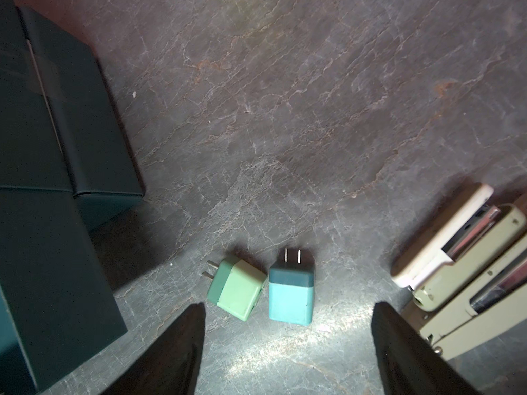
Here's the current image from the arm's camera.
The straight-line distance between the gripper tips and the teal-blue plug at [291, 294] is 11.5 centimetres.
